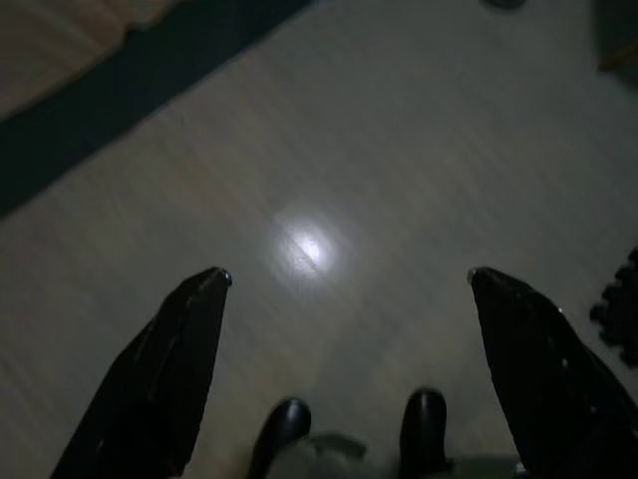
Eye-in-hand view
camera range to the point at (371, 424): 24 in.
the point at (367, 429)/the point at (498, 31) closer to camera: The point at (367, 429).
the point at (377, 59) distance from viewpoint: 32 in.
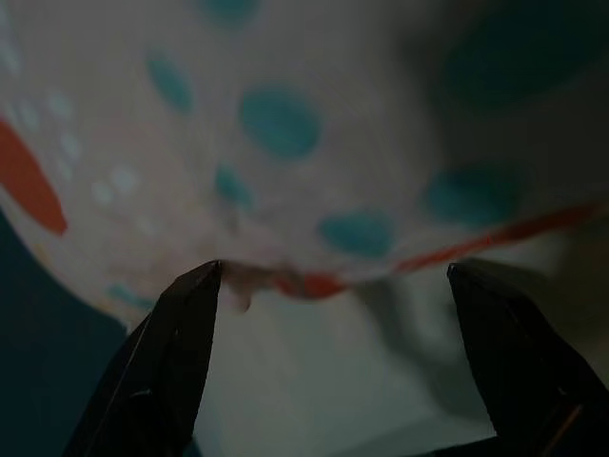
camera range to the point at (464, 228): 3 in.
the point at (557, 36)/the point at (151, 211) closer to camera: The point at (557, 36).
the point at (205, 251) distance from viewpoint: 4 in.
